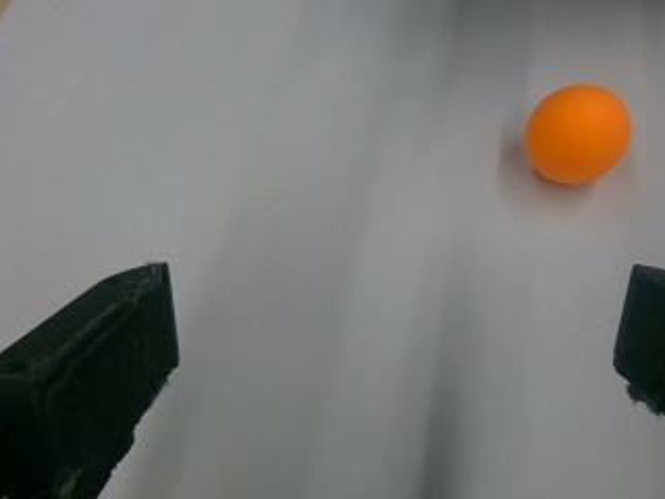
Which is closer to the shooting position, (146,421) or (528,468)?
(528,468)

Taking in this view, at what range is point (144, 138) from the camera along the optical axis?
264mm

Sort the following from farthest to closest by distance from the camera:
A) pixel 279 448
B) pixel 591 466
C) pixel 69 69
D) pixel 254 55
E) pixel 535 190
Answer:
pixel 69 69 → pixel 254 55 → pixel 535 190 → pixel 279 448 → pixel 591 466

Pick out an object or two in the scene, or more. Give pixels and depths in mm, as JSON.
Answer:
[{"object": "ball", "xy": [578, 134], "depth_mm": 168}]

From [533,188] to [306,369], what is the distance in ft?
0.416

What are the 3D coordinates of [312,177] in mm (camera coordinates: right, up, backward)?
(-10, 36, -226)

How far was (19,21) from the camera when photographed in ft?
1.129

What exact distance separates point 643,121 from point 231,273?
0.203m

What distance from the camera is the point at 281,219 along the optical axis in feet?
0.720

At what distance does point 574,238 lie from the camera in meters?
0.183

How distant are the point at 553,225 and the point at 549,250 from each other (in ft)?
0.040

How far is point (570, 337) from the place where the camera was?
6.60 inches

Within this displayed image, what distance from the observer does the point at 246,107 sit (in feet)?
0.842

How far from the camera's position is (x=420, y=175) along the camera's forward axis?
0.697 feet

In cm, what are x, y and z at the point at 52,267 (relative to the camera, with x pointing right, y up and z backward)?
(-14.5, -0.9, -23.9)

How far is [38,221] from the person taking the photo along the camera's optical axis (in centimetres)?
25.4

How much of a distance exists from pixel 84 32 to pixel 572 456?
38.2 cm

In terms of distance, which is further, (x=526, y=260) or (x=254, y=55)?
(x=254, y=55)
